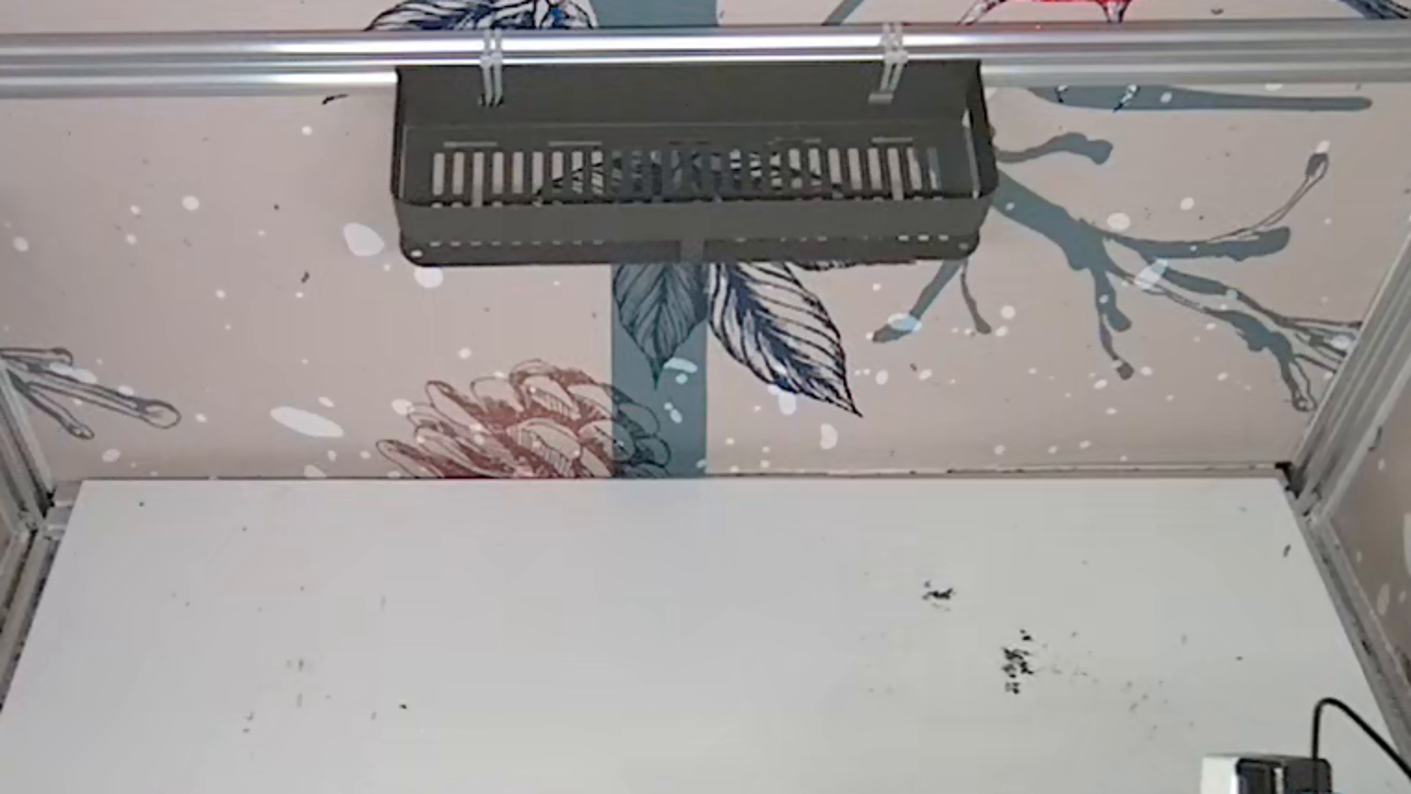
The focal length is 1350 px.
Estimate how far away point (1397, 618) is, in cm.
115.9
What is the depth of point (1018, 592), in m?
1.156
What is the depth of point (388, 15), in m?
0.955
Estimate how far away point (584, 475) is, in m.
1.279
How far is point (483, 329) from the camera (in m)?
1.158
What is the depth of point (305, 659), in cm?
111.8
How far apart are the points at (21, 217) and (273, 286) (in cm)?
19.9
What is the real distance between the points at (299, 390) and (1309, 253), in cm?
85.3
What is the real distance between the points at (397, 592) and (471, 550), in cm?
10.5
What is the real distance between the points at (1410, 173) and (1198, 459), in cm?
30.8
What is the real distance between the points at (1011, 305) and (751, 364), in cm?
22.5
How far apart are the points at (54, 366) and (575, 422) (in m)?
0.461
